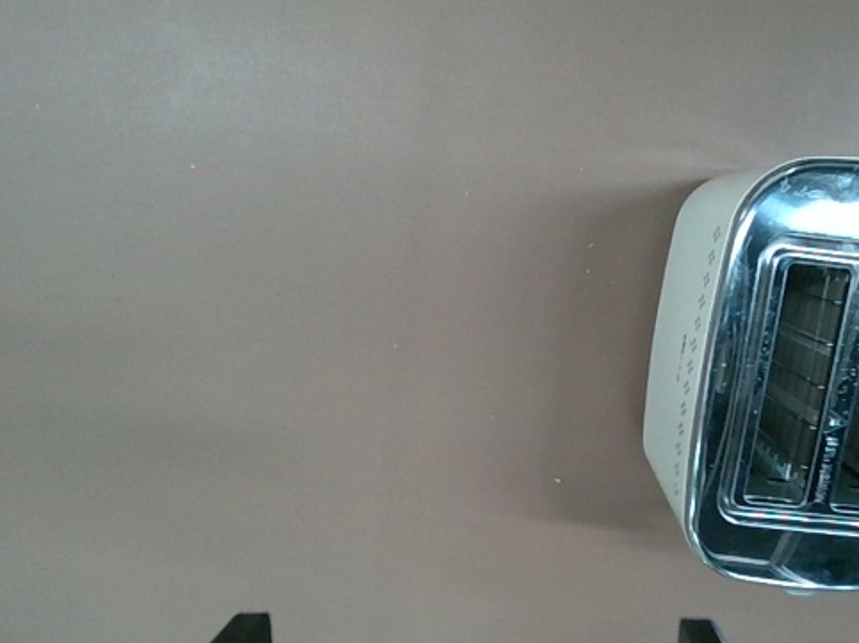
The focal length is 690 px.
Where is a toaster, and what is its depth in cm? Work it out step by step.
Position in the image: (829, 291)
Opposite edges: (780, 583), (851, 158)
Size in the image = sqrt((851 - 780)^2 + (583 - 158)^2) = 431 px
Actual size: about 24.5 cm
Distance from the camera = focal length * actual size / size in the image = 690 * 24.5 / 431 = 39.2 cm
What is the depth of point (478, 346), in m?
0.56
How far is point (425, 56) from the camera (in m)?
0.51
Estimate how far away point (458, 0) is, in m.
0.51
